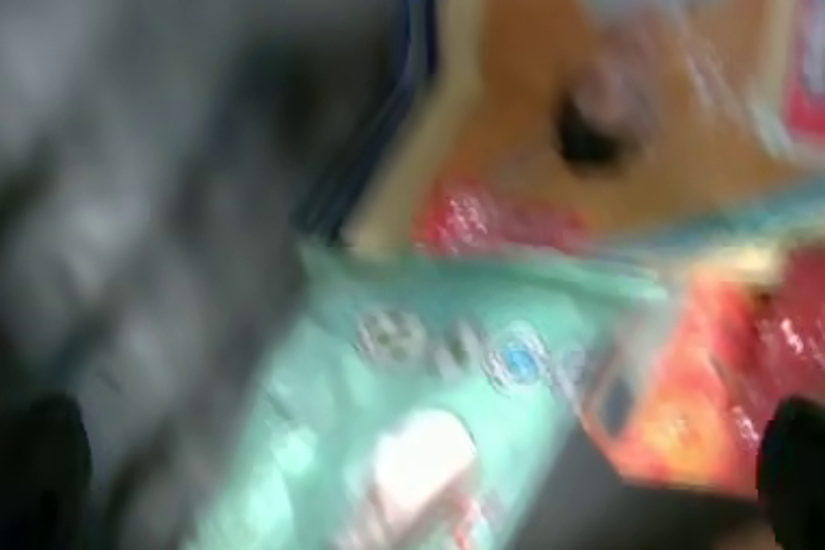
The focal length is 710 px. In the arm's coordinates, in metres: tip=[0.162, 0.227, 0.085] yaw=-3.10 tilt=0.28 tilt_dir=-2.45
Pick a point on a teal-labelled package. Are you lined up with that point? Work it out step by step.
Teal-labelled package: pixel (414, 410)
Spot straight below the gripper: (360, 294)
Offset right in the image ≈ 0.011 m
Offset up in the image ≈ -0.026 m
Image right, in the arm's axes = (cos(yaw), sin(yaw)) = (cos(-3.10), sin(-3.10)) = (-0.999, -0.042)
Image up, in the arm's axes = (-sin(yaw), cos(yaw)) = (0.042, -0.999)
Move = offset right · image right + offset up · image up = 0.011 · (-0.999, -0.042) + (-0.026) · (0.042, -0.999) = (-0.012, 0.026) m
Target = tip + move = (0.162, 0.227) + (-0.012, 0.026) = (0.150, 0.253) m
Length of the move = √((-0.012)² + 0.026²) = 0.029 m
Lined up (within 0.02 m)? 0.029 ≥ 0.02, so no
